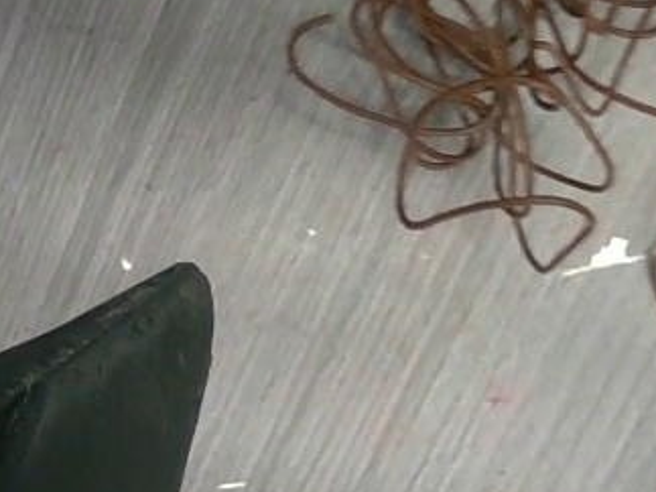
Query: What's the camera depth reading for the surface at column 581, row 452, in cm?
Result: 25.9
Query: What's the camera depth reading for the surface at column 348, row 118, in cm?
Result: 21.8
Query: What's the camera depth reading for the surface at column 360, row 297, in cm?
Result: 23.5
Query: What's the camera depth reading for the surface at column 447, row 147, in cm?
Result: 22.3
